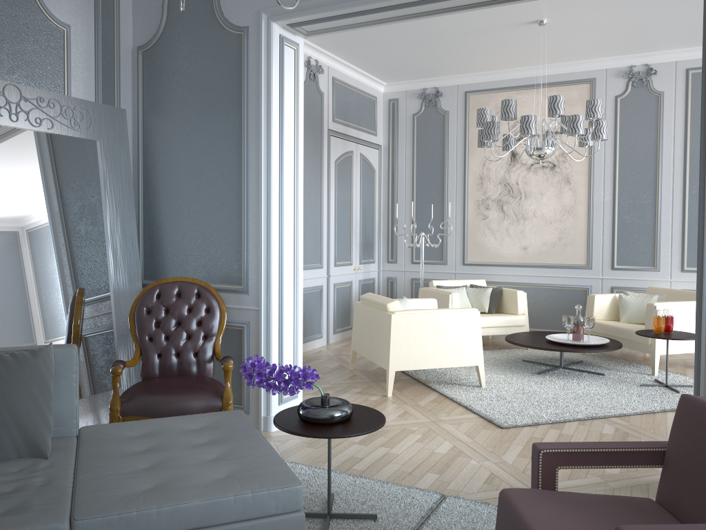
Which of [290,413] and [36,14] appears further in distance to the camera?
[36,14]

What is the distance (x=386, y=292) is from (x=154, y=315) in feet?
13.2

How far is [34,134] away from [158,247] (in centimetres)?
91

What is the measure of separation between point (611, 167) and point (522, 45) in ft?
4.80

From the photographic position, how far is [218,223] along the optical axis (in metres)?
3.42

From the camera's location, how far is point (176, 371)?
10.4 ft

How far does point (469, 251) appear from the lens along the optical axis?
6495 mm

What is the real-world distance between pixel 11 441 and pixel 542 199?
17.4 ft

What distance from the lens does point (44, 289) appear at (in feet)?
9.93

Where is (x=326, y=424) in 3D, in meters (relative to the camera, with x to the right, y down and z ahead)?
(-0.09, 0.60, 2.17)

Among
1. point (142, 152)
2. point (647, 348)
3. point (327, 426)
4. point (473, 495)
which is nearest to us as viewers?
point (327, 426)

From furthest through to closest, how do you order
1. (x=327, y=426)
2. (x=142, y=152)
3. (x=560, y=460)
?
(x=142, y=152)
(x=327, y=426)
(x=560, y=460)

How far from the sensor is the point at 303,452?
2996 mm

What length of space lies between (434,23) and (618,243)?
8.96 ft

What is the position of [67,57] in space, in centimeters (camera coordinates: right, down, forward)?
(-153, -105, 328)

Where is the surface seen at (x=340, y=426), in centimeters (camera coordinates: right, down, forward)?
(-4, 60, 215)

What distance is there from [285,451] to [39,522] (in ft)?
5.31

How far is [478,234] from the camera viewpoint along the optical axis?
645cm

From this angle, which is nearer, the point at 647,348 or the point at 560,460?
the point at 560,460

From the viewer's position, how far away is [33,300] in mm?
2968

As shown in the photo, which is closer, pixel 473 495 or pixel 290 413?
pixel 290 413

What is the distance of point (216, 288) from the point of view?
3.42m

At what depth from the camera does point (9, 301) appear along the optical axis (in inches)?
113
